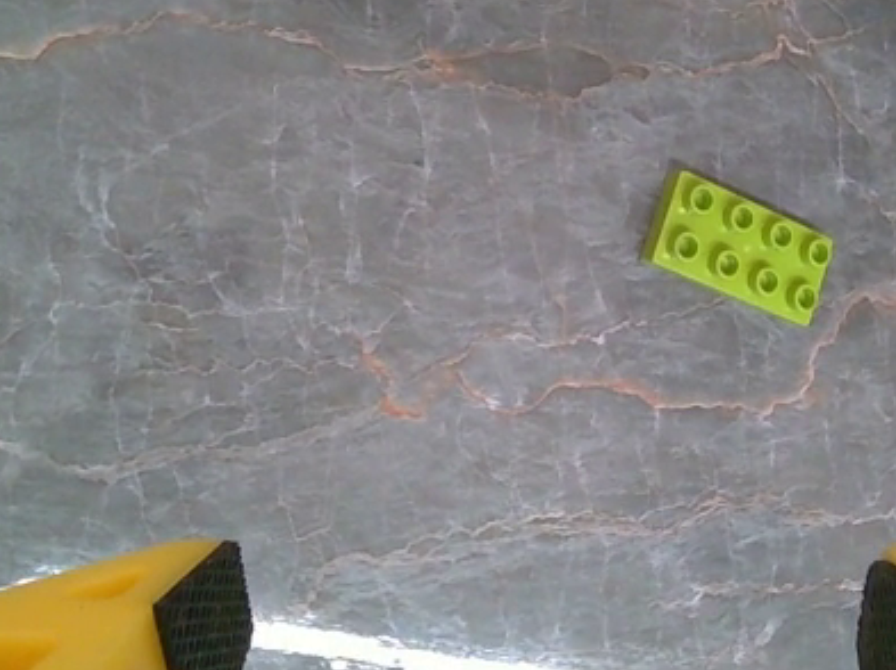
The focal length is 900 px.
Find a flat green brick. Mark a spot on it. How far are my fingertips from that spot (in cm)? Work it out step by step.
Where the fingertips would meet: pixel (554, 584), depth ≈ 9.4 cm
Flat green brick: pixel (739, 247), depth ≈ 29.2 cm
Ahead = object depth - fingertip depth = 29.2 - 9.4 = 19.8 cm
Right of the fingertips ≈ 6.3 cm
Down from the fingertips ≈ -3.7 cm
Distance = sqrt(ahead^2 + right^2 + down^2) = sqrt(19.8^2 + 6.3^2 + (-3.7)^2) = 21.1 cm
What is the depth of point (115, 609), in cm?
7.3
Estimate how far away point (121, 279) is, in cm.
23.6
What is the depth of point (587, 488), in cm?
28.3
